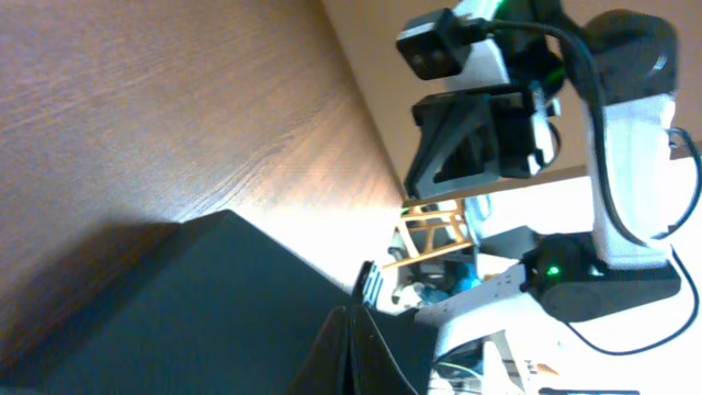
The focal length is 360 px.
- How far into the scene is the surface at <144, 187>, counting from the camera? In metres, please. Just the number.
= 0.382
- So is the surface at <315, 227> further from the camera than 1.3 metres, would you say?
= no
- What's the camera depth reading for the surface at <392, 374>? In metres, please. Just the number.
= 0.060
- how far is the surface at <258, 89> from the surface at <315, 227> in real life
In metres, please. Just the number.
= 0.255
